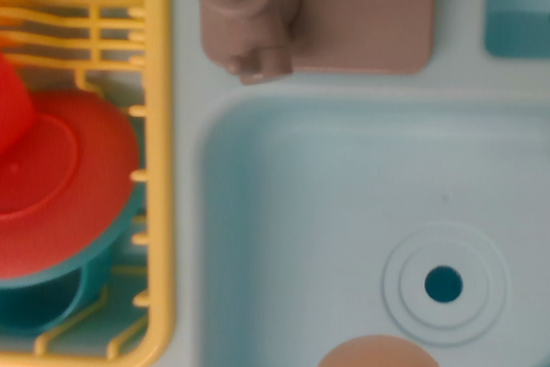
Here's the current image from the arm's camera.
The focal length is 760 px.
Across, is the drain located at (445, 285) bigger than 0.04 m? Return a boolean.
True

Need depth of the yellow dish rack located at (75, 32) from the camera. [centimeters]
About 33.6 cm from the camera.

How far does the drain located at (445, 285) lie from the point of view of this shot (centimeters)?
About 36.3 cm.

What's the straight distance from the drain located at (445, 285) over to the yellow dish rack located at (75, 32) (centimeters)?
Looks like 20.0 cm.

